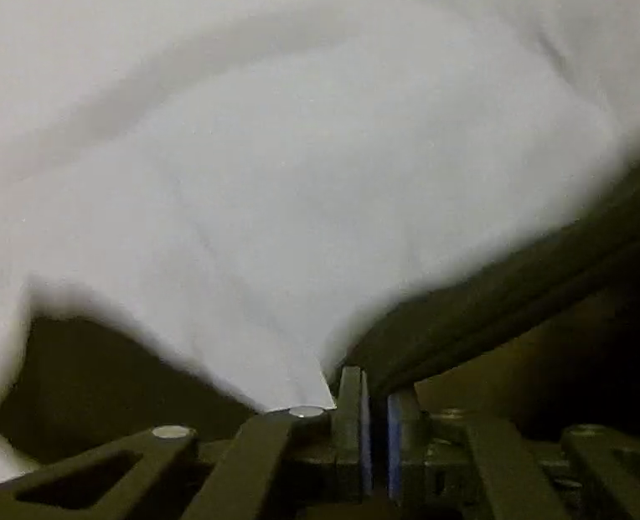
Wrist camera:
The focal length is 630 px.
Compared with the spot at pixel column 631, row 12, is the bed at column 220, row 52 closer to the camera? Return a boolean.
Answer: False
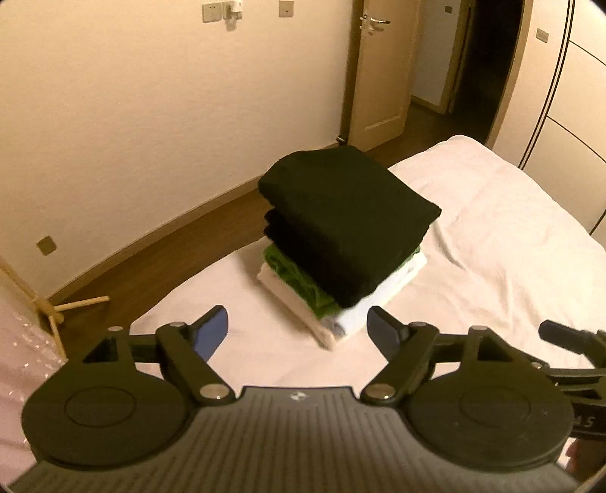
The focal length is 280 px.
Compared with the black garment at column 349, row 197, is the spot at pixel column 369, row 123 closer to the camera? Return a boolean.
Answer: False
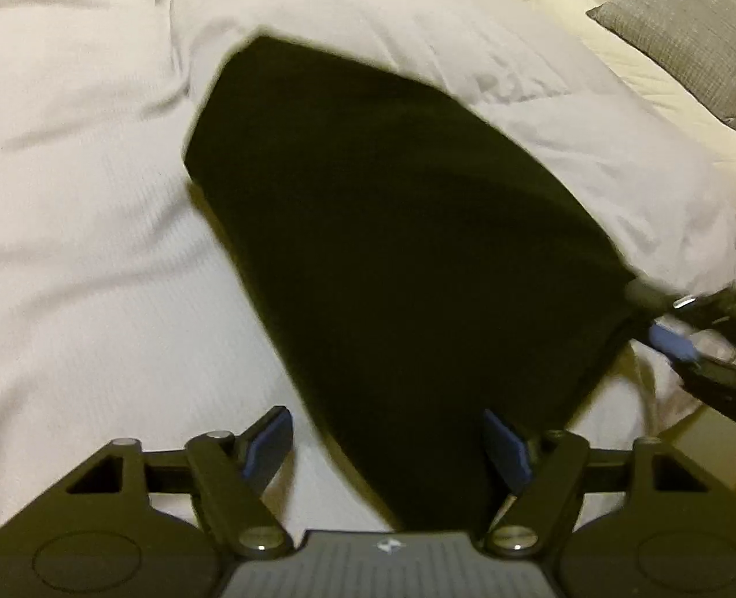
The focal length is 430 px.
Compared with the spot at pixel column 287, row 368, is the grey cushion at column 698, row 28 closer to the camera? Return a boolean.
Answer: False
